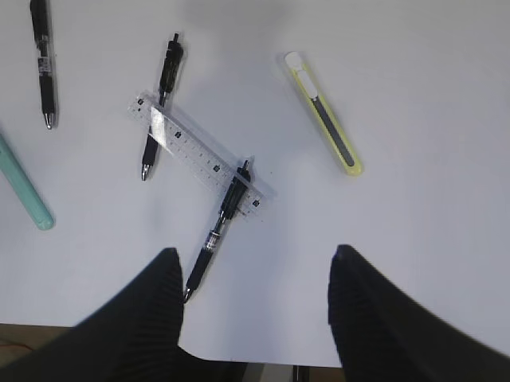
Along the approach vector, what's the offset from the TCP to the slim yellow utility knife at 333,131? A rough figure will do. Say it as you would aloud.
twenty-four centimetres
Along the approach vector, what's the offset from the TCP to the ruler at 172,131? A rough figure will do. Say it as you would aloud.
twenty-six centimetres
Along the approach vector, what's the offset from the TCP to the pen at 236,190? A rough figure will do. Say it as you would aloud.
twenty-two centimetres
In the left-right direction, how far is the pen at 236,190 from the fingers? A rough figure will do. Say it as you would aloud.
one centimetre to the left
Left or right of the claw is the ruler at 172,131?
left
